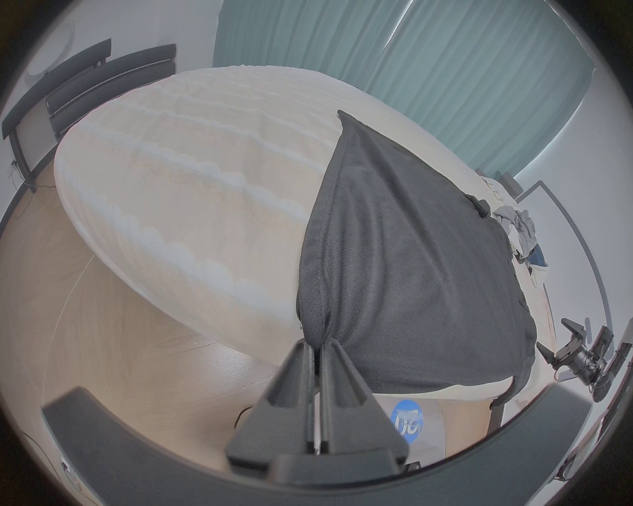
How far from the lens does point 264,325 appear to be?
0.103 m

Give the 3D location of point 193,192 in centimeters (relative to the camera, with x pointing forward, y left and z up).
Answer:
(11.4, 9.6, 4.8)

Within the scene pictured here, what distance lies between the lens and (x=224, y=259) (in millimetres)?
104

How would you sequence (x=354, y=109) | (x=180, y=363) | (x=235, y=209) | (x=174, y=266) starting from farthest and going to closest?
(x=354, y=109), (x=180, y=363), (x=235, y=209), (x=174, y=266)

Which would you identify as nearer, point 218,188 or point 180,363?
point 218,188

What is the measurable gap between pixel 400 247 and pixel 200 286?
17.6 centimetres

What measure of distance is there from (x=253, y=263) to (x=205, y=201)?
64 millimetres

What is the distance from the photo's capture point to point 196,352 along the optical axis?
14.63 inches

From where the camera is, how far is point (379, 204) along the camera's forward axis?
182 millimetres

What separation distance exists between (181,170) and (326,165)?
0.151m

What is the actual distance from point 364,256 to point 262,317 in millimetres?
94

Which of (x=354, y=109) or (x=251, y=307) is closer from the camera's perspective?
(x=251, y=307)

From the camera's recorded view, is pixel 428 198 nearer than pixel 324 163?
No

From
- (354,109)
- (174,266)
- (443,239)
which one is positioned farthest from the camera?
(354,109)

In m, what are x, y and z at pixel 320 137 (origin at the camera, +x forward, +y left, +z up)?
(0.223, -0.007, 0.170)

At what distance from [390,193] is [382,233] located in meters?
0.076

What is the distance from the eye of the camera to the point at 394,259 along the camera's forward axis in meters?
0.155

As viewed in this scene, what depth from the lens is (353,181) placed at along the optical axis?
186 mm

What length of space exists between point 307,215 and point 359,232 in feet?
0.164

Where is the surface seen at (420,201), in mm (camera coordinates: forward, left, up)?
(215, -149, 74)

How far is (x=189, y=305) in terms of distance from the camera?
100mm

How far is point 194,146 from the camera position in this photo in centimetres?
13.5

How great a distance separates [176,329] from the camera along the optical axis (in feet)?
1.236
